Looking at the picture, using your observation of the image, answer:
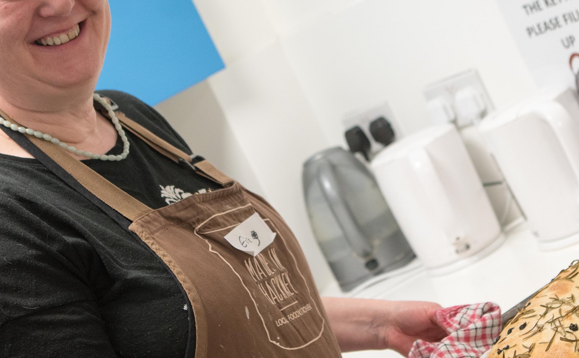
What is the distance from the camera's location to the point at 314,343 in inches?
40.5

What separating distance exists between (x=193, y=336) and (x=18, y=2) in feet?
1.38

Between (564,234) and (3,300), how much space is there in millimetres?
993

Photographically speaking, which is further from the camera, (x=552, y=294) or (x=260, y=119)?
(x=260, y=119)

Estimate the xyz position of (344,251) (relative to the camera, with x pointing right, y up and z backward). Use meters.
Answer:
(0.12, -0.16, -1.83)

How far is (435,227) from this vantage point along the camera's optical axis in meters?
1.59

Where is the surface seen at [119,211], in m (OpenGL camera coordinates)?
(-0.19, -0.04, -0.95)

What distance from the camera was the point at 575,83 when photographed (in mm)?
1505

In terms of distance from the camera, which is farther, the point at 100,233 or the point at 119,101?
the point at 119,101

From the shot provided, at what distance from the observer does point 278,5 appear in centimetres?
197

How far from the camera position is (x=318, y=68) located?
6.33 ft

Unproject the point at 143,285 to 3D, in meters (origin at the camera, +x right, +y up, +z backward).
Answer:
(-0.16, -0.12, -0.91)

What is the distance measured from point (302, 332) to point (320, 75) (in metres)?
1.02

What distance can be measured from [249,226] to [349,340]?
1.02 ft

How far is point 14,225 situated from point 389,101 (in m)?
1.12

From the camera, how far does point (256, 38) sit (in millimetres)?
1960

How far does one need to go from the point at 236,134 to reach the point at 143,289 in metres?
1.04

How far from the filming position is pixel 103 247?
0.90 meters

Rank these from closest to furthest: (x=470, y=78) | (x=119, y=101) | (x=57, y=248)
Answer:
(x=57, y=248) → (x=119, y=101) → (x=470, y=78)

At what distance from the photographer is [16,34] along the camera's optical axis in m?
0.94

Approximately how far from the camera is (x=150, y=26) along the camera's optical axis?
1.73 metres

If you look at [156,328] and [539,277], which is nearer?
[156,328]

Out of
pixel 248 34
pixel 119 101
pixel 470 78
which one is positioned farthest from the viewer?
pixel 248 34
